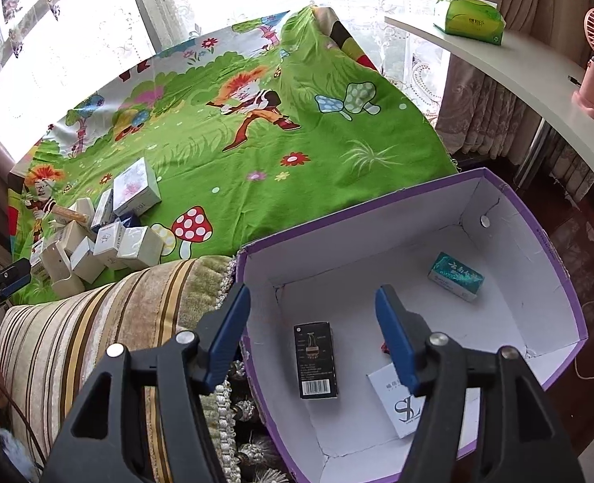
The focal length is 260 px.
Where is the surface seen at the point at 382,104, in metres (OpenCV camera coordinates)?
(0.115, -0.185, 0.301)

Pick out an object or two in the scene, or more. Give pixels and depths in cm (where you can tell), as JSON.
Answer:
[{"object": "white box", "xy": [398, 399], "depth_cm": 21.1}, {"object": "black box", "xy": [315, 359], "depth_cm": 24.8}, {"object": "purple-edged carton", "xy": [560, 278]}, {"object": "teal box", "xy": [456, 276], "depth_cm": 26.7}]

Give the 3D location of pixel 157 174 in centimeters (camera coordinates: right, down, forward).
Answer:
(-22.5, -10.1, 35.9)

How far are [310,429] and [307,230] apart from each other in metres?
0.220

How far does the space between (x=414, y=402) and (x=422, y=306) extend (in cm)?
12.3

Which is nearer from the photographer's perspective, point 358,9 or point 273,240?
point 273,240

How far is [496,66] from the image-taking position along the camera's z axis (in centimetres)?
21.8

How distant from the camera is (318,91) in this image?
340mm

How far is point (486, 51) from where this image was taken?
252 mm

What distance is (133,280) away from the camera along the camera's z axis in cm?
19.8

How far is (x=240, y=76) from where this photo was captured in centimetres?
46.5

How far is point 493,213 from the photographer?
0.254 metres

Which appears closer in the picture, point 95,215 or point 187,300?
point 187,300

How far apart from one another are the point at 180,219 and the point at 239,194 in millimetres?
82

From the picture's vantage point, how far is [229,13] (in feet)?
1.533

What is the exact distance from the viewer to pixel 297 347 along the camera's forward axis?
258 mm

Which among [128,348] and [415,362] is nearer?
[415,362]
